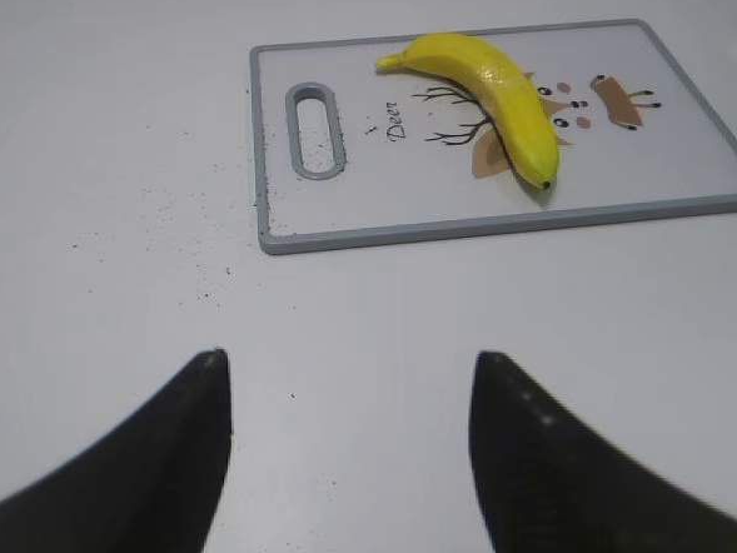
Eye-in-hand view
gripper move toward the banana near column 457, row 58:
Right 9 cm, up 3 cm and forward 40 cm
